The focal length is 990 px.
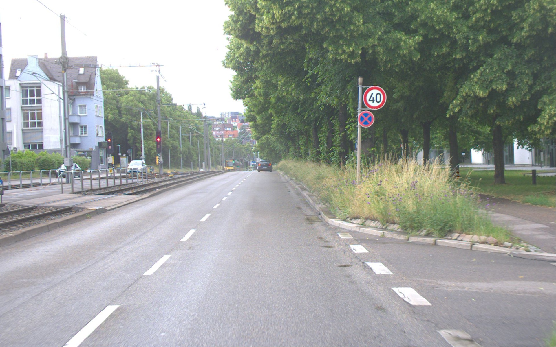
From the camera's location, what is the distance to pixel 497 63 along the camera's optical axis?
28.6 meters

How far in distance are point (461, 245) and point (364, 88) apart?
535 inches

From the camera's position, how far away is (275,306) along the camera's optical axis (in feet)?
34.4

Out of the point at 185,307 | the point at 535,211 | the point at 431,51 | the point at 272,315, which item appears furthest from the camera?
the point at 431,51

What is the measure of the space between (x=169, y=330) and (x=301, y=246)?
9139 mm

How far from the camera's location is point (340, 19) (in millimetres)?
27990

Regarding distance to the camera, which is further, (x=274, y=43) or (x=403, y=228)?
(x=274, y=43)

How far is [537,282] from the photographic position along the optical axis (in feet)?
42.2

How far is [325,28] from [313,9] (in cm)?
72

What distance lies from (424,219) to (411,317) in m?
9.67

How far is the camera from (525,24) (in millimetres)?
29501

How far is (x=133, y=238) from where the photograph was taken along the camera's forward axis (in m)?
19.7

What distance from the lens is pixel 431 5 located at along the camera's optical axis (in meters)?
30.0

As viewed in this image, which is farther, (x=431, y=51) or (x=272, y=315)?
(x=431, y=51)

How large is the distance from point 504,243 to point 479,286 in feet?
15.1

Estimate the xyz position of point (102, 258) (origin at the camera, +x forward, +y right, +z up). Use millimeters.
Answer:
(16036, -2798, -1430)

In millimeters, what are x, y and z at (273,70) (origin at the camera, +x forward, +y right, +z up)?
(42324, -118, 4213)

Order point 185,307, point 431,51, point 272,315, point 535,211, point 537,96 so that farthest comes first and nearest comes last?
point 431,51
point 537,96
point 535,211
point 185,307
point 272,315

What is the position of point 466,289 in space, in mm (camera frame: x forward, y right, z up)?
(12107, 2323, -1453)

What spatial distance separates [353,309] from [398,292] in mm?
1577

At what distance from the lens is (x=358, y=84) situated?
2982cm

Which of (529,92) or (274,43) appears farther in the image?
(274,43)

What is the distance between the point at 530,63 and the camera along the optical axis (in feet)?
95.2
